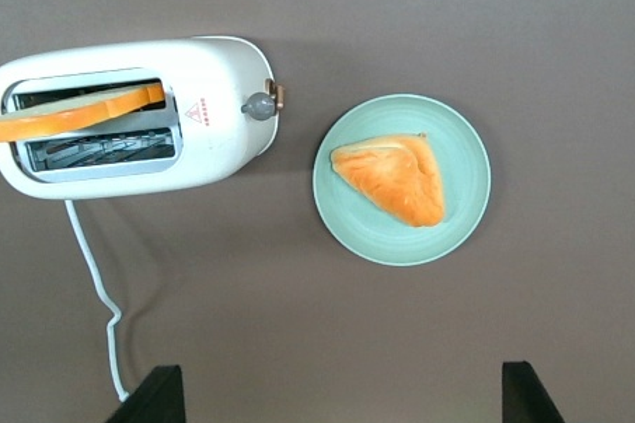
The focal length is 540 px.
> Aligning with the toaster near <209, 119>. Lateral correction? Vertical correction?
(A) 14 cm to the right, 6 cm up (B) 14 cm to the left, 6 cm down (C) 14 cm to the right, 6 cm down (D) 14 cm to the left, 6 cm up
D
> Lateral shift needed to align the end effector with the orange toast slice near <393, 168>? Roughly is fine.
2 cm to the right.
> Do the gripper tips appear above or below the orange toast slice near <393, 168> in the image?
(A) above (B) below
B
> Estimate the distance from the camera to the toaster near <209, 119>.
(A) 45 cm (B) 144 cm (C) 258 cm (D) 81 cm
A
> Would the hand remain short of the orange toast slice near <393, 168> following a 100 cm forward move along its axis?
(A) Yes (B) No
B
